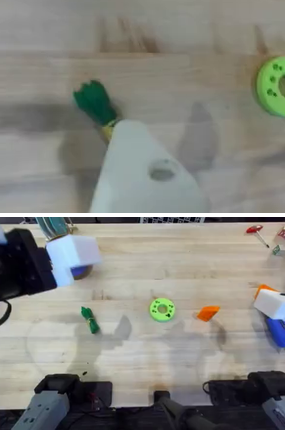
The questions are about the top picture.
Operator: depth from camera for the point at 81,20
Answer in cm. Answer in a sentence.
Robot: In this image, the depth of the point at 81,20 is roughly 45.4 cm.
Operator: Find the distance between the point at 114,90 and the camera. Answer in cm. Answer in a sentence.
Robot: In this image, the depth of the point at 114,90 is roughly 45.1 cm.
Operator: How far back from the lens is the point at 199,70 in cm? Answer in a sentence.
Robot: The estimated depth of the point at 199,70 from the camera is 48.5 cm.
Operator: How far back from the lens is the point at 27,51 in cm? Answer in a sentence.
Robot: Seen from the camera, the point at 27,51 lies at a depth of 43.2 cm.
